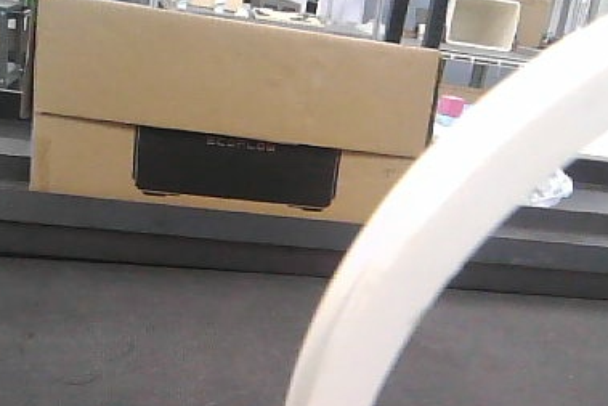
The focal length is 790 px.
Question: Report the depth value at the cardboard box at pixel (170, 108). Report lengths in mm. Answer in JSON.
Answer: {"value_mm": 883}

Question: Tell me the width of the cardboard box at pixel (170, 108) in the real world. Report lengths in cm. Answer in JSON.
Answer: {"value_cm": 20.7}

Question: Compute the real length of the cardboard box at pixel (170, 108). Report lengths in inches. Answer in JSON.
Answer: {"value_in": 17.5}

